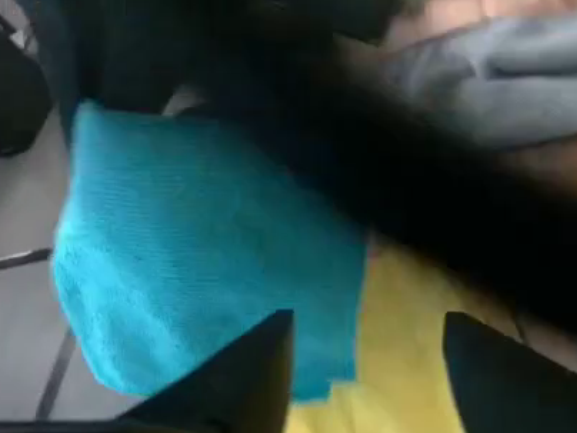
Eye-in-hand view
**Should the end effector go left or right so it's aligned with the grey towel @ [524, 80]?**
right

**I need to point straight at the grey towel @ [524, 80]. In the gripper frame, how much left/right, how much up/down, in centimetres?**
right by 12.1 and up by 5.9

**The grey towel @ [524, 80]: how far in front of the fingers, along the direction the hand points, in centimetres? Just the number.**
24.8

